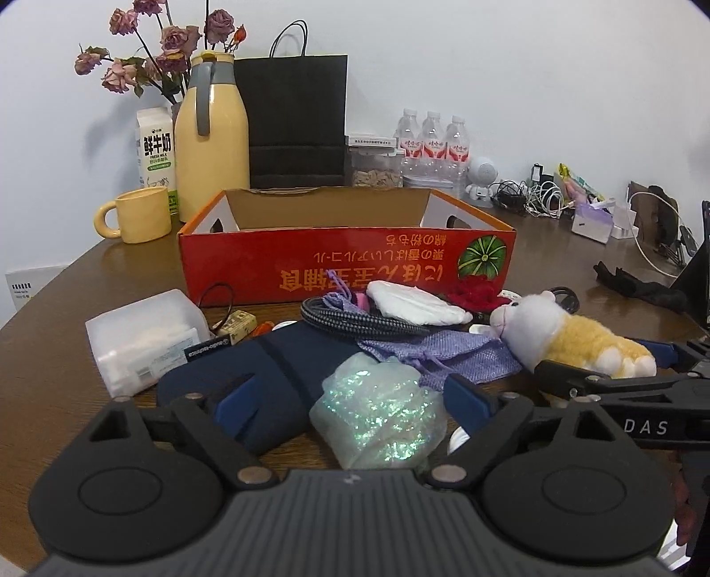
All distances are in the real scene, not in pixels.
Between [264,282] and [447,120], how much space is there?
70.4 cm

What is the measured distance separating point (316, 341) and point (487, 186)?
75.9cm

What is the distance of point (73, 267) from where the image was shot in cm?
36.4

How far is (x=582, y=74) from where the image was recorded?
671 millimetres

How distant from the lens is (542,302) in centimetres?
21.4

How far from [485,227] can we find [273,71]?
1.739 feet

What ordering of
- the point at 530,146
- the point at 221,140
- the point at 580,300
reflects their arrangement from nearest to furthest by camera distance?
1. the point at 580,300
2. the point at 221,140
3. the point at 530,146

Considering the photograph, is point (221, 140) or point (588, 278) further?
point (221, 140)

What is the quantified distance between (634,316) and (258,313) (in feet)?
1.45

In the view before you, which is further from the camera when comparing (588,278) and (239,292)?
(588,278)

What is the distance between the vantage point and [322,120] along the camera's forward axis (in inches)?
23.78

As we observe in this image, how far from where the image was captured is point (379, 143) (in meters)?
0.61

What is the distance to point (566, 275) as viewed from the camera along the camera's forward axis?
40.8 centimetres

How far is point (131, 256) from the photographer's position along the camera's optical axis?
403 millimetres

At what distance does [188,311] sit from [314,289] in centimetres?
11.8

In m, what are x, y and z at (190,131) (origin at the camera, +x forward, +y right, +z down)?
(0.451, -0.269, -0.272)

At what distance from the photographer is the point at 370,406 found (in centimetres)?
13.4

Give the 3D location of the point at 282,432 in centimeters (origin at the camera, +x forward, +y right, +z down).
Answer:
(15.6, -3.6, 6.9)

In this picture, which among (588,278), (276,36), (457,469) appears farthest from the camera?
(276,36)

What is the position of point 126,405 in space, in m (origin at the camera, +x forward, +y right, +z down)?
(0.078, -0.068, 0.033)

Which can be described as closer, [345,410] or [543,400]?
[345,410]

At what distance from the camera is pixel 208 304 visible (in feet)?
0.93

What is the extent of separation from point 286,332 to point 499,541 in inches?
6.87
